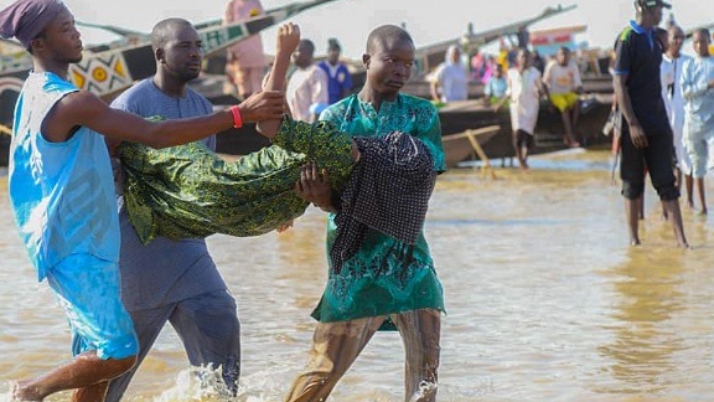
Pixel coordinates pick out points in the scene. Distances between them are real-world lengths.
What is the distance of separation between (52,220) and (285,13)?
638 inches

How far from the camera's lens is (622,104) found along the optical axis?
10192 mm

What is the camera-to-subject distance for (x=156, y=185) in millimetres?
4805

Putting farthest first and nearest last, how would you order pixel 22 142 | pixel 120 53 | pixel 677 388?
pixel 120 53 → pixel 677 388 → pixel 22 142

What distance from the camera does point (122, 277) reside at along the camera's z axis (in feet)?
16.7

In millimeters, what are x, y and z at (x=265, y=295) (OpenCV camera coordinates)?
(-538, 560, 8773)

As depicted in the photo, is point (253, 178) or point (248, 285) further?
point (248, 285)

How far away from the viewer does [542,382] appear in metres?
6.24

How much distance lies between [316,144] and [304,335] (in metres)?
2.97

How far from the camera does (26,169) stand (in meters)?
4.52

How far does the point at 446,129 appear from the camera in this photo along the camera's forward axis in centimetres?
2089

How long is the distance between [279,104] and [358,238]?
0.65m

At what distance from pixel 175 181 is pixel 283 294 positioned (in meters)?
4.12

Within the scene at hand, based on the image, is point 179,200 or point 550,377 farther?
point 550,377

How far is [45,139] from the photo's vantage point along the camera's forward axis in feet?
14.5

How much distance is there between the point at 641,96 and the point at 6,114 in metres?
11.4

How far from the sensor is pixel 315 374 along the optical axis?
5018mm

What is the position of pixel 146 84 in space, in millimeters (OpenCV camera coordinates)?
(-731, -404, 5171)

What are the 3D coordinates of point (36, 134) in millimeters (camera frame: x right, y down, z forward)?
(-960, -199, 4440)

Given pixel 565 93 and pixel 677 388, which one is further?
pixel 565 93

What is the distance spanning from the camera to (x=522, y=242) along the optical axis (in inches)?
456

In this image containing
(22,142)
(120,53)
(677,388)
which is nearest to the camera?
(22,142)

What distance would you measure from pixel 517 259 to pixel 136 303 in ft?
18.6
